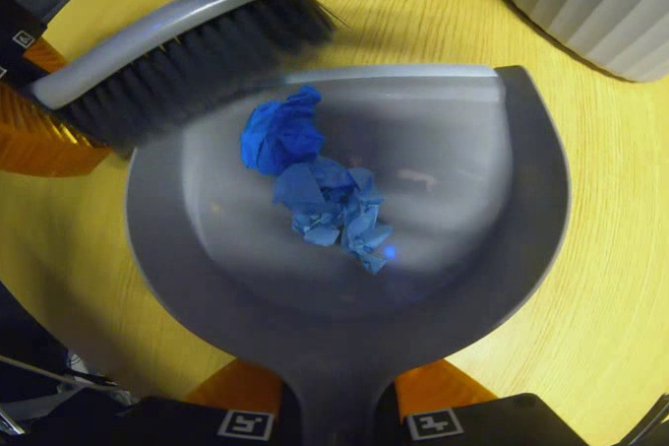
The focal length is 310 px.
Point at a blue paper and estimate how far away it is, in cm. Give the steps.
Position in the image: (280, 138)
Edge pixels: (240, 152), (313, 121)
Apparent size = √((313 − 240)² + (152 − 121)²) = 79 px
Real size ≈ 3.8 cm
Depth = focal length × real size / apparent size = 310 × 3.8 / 79 = 14.9 cm
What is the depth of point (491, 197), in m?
0.13
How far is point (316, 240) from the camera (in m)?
0.14
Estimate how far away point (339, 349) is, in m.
0.11
